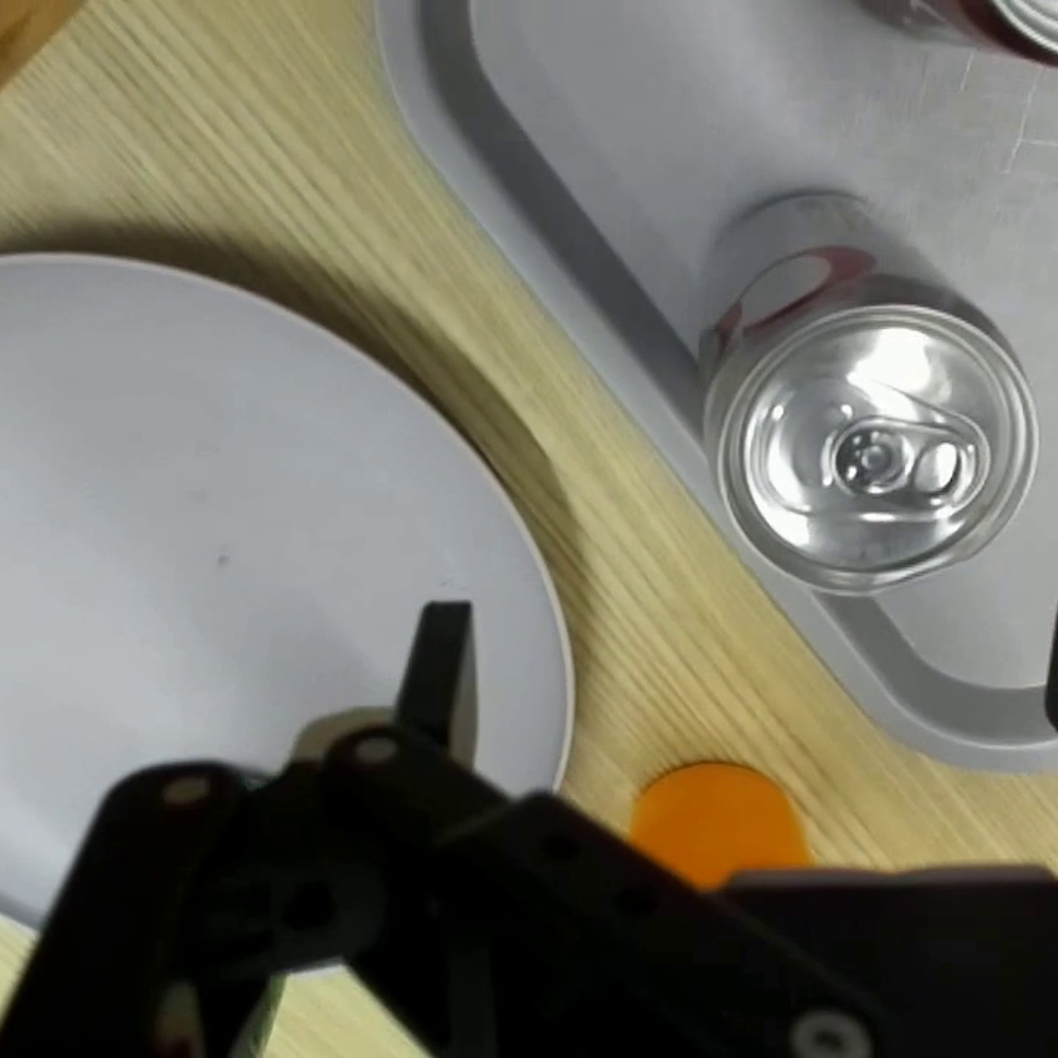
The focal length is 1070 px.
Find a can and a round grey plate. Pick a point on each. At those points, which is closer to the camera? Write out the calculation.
Can: pixel (869, 406), depth ≈ 18.2 cm
Round grey plate: pixel (112, 512), depth ≈ 32.5 cm
Compare the depths: 18.2 < 32.5
Closer: can
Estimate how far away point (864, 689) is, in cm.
31.4
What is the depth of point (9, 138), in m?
0.282
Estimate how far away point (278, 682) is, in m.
0.347
